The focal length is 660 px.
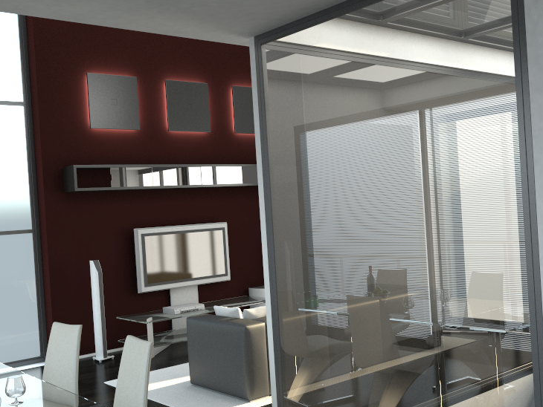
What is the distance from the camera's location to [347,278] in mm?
3613

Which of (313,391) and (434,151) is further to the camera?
(313,391)

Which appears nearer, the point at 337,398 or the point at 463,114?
the point at 463,114

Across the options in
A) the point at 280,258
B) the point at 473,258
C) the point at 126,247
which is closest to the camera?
the point at 473,258

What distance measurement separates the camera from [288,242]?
13.0ft

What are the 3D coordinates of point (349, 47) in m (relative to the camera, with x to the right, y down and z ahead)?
(0.42, -0.83, 3.54)

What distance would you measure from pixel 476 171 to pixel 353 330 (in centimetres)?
113

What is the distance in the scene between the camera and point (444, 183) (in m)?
3.13

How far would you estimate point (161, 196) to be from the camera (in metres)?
8.59

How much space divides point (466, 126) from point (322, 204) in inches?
39.1

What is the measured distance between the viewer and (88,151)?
796 cm

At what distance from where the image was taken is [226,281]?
30.2 ft

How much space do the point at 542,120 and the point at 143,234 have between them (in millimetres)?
6100

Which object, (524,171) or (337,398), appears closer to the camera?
(524,171)

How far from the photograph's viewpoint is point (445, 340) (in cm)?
315

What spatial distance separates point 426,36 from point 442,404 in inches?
69.3

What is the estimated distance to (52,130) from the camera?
25.2ft

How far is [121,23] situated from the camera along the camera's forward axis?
3645 millimetres

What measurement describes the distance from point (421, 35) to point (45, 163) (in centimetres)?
554

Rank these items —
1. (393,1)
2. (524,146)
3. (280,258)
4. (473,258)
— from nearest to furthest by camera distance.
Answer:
1. (524,146)
2. (473,258)
3. (393,1)
4. (280,258)

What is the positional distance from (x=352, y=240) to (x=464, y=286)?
71 cm

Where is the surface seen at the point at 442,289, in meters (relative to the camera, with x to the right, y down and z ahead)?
(0.81, 0.41, 3.16)

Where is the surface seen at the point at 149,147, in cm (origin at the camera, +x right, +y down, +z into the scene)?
(-159, -73, 851)
